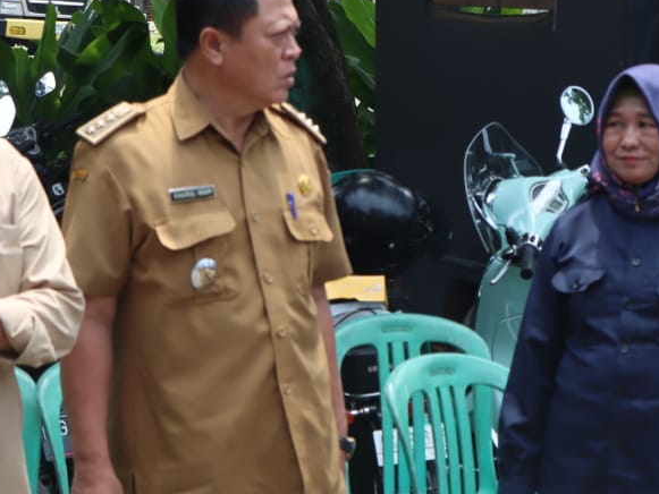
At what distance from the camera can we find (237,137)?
4.06 meters

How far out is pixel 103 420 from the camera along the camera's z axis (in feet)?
12.9

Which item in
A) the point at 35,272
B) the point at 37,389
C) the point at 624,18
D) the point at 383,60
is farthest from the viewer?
the point at 383,60

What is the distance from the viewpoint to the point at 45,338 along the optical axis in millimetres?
3588

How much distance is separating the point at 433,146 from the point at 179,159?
13.8ft

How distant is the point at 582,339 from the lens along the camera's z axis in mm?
4285

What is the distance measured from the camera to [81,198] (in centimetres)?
399

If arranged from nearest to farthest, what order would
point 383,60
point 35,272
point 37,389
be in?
point 35,272 → point 37,389 → point 383,60

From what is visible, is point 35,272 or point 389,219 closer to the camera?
point 35,272

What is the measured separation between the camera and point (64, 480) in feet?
17.1

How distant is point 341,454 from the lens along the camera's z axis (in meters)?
4.16

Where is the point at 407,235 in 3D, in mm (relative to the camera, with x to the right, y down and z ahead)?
(268, -41, 7055)

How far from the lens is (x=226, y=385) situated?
398 centimetres

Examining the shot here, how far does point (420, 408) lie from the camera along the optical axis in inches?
208

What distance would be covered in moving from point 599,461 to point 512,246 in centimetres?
280

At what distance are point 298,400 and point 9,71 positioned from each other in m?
5.50

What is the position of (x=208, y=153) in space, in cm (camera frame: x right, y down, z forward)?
(-23, -18, 402)

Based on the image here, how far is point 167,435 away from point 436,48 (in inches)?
173

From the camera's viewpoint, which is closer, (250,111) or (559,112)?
(250,111)

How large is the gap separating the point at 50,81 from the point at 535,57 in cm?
210

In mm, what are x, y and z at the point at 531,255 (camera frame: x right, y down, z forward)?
(665, 27, 6771)

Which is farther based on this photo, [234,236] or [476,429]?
[476,429]

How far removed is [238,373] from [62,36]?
6.29 metres
